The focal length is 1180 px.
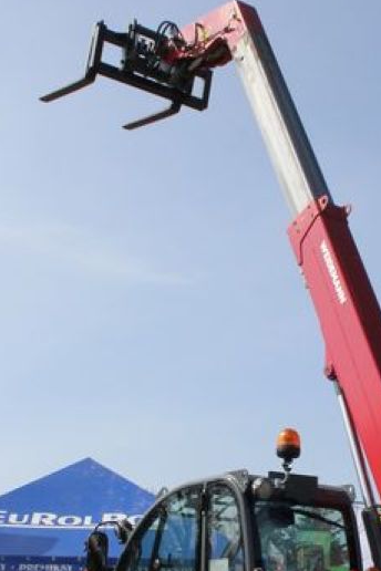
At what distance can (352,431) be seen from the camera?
36.4ft

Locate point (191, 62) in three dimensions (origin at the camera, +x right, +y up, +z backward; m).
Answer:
(0.02, 2.44, -13.50)

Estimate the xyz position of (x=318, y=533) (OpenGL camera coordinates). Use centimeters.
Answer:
(83, -162, -757)

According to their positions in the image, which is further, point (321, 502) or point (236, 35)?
point (236, 35)

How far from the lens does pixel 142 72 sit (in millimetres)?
13295

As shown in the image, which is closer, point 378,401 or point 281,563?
point 281,563

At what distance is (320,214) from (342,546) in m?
4.63

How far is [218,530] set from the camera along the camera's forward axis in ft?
24.8

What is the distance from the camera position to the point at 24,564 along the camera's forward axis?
15.5m

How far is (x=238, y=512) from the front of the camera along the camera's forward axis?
7.34 m

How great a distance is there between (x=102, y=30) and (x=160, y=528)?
6370mm

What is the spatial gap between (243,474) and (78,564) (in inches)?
327

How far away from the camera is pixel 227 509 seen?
7524 millimetres

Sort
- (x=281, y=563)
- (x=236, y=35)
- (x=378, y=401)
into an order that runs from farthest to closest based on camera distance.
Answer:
(x=236, y=35) > (x=378, y=401) > (x=281, y=563)

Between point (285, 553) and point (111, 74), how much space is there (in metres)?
7.02

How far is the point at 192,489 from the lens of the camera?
797cm

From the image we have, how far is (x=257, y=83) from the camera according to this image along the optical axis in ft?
41.8

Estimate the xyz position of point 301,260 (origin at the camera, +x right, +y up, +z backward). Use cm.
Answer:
(112, 25, -1198)

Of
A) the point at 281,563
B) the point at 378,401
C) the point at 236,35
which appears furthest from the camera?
the point at 236,35

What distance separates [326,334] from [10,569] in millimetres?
6279

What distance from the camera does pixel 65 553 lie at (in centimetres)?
1554

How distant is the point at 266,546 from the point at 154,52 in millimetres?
7434

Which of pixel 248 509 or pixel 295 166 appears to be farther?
pixel 295 166
